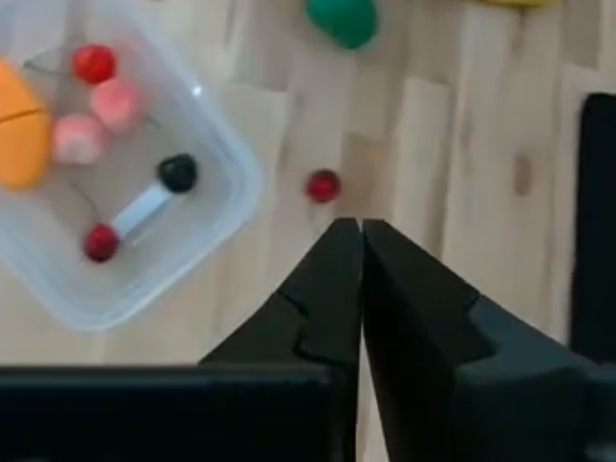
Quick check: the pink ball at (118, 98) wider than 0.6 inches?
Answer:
yes
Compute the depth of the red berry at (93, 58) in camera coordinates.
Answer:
13.7 inches
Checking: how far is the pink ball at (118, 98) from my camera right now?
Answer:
13.4 inches
